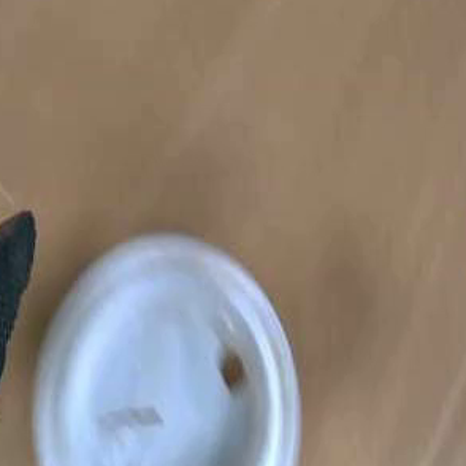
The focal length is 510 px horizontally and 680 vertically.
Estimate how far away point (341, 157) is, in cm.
23.9
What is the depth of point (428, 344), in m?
0.220
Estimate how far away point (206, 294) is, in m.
0.213
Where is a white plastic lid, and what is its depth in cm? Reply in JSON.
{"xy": [167, 403], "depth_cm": 20.3}
